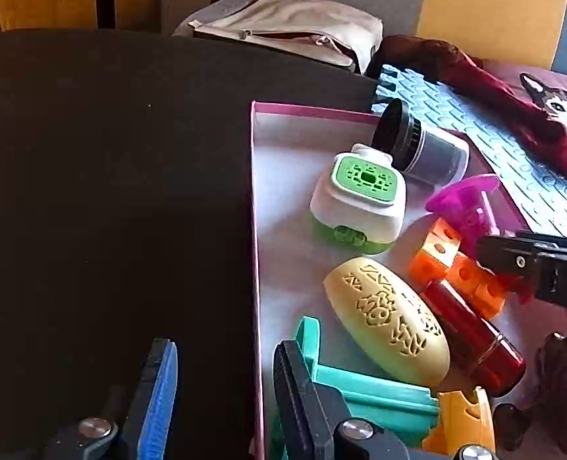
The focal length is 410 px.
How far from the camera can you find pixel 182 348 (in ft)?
0.622

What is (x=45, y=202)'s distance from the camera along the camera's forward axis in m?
0.249

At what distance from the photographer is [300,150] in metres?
0.302

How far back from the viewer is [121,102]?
36.2cm

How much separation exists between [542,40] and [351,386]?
1083 millimetres

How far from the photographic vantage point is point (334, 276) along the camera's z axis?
0.636ft

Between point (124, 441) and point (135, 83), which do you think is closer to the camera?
point (124, 441)

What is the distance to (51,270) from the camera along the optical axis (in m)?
0.210

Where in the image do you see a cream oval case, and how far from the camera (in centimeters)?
(388, 322), 17.2 centimeters

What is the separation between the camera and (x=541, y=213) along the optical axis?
1.046 feet

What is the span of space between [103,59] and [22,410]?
0.438 m

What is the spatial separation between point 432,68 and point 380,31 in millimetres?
179

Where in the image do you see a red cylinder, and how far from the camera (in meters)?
[476,345], 0.177 meters

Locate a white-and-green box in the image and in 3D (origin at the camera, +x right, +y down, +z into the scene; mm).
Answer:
(358, 200), at (39, -15, 207)

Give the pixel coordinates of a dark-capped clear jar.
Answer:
(424, 144)

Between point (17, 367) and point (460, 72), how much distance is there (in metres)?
0.585

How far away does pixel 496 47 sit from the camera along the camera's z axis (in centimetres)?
85.7

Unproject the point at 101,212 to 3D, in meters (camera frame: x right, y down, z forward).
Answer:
(-0.120, -0.013, 0.251)

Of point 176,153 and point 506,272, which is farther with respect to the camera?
point 176,153

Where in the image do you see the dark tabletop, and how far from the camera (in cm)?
(29, 193), 25.4 cm

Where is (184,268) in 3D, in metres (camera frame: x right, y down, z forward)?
(-0.057, 0.022, 0.226)

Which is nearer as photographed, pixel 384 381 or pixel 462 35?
pixel 384 381
